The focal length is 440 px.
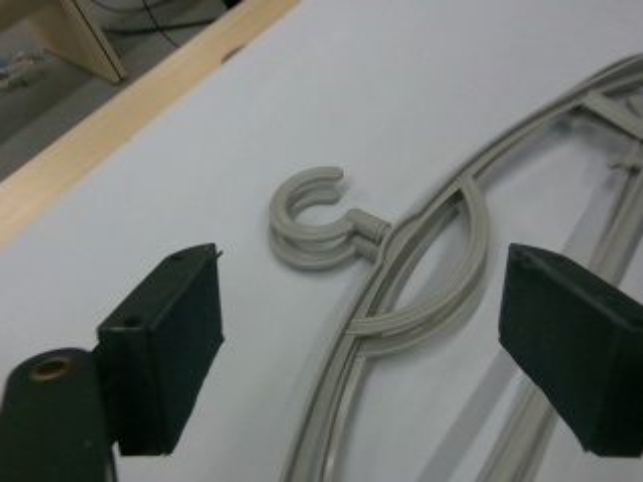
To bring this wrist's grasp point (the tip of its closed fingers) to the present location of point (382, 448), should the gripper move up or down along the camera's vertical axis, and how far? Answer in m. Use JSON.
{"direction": "down", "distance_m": 0.094}

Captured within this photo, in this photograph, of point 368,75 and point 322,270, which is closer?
point 322,270

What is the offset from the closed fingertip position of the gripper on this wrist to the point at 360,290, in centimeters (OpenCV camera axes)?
(1.2, 2.1, 13.5)

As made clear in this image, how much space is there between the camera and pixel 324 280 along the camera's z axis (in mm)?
270

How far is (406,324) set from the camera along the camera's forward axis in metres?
0.238

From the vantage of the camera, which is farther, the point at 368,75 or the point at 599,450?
the point at 368,75

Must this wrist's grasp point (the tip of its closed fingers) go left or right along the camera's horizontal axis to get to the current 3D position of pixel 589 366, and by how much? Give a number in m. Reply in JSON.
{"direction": "right", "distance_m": 0.036}

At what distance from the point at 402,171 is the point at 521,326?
22.5cm

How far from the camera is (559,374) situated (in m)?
0.083

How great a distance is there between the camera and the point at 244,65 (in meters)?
0.412

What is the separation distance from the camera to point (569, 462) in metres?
0.197

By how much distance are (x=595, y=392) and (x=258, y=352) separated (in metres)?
0.199

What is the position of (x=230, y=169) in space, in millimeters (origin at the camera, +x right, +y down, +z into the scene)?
(-70, -55, 337)

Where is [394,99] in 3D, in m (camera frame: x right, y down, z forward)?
(0.060, -0.116, 0.355)

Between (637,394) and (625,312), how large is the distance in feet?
0.044

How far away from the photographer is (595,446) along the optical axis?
0.243ft

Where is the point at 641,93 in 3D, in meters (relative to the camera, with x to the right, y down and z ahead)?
(0.229, -0.106, 0.307)

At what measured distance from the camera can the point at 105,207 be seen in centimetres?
33.5

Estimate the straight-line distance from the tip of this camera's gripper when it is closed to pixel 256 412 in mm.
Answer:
152

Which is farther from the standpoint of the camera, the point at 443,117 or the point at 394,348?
the point at 443,117

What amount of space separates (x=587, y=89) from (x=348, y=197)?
0.174 m

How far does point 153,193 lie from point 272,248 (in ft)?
0.385

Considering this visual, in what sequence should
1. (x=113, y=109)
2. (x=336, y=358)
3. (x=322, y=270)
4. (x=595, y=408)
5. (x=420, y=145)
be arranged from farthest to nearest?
(x=113, y=109), (x=420, y=145), (x=322, y=270), (x=336, y=358), (x=595, y=408)

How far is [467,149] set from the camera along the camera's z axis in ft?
1.024

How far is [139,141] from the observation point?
37.3 cm

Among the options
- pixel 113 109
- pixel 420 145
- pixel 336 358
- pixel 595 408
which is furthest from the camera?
pixel 113 109

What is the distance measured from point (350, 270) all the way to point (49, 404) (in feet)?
0.723
